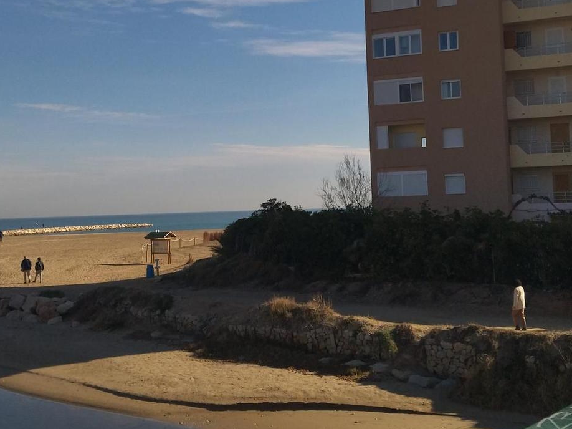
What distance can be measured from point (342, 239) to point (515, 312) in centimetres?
1123

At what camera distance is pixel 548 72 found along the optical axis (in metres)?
40.8

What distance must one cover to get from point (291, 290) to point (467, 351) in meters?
11.7

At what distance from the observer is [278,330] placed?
78.7 ft

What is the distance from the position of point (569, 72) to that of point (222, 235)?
62.2 ft

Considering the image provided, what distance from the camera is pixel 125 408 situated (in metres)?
20.6

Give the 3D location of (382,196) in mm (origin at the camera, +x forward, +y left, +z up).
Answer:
(42298, -4924, 991)

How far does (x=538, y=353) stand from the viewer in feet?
60.3

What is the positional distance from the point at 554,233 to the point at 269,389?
10.1 meters

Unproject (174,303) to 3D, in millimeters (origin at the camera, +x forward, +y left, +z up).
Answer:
(29075, 3915, -3075)

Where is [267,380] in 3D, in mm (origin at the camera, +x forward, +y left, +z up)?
(21457, 478, -4162)

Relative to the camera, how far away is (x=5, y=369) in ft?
85.3

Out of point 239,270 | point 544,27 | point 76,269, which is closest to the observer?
point 239,270

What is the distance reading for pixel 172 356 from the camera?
81.9 feet

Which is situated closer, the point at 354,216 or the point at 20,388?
the point at 20,388

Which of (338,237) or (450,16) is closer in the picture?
(338,237)

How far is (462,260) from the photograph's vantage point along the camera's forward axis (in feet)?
88.0

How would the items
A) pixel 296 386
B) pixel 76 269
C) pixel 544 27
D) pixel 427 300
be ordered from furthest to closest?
pixel 76 269 > pixel 544 27 > pixel 427 300 > pixel 296 386

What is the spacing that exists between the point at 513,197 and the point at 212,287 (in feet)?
54.1

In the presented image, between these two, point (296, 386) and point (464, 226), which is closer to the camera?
point (296, 386)

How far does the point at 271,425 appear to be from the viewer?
18.2 meters

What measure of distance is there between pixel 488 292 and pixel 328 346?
607cm

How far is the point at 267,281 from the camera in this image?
104ft
